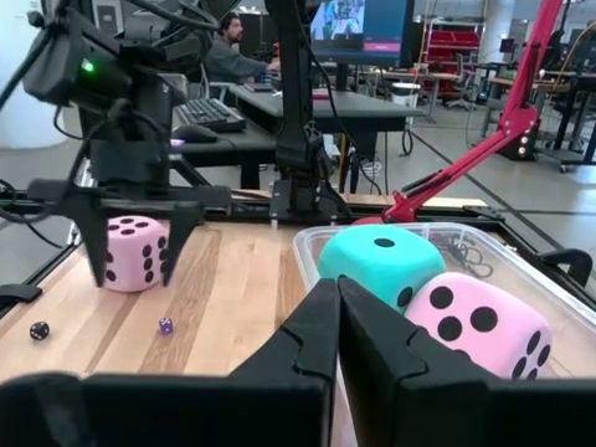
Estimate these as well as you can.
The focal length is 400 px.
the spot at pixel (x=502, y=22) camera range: 4994 mm.
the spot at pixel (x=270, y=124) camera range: 1121 mm.
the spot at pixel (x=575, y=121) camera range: 4180 mm.
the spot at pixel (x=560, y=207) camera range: 3249 mm.
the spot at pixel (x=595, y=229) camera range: 2895 mm.
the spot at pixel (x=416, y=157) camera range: 4095 mm.
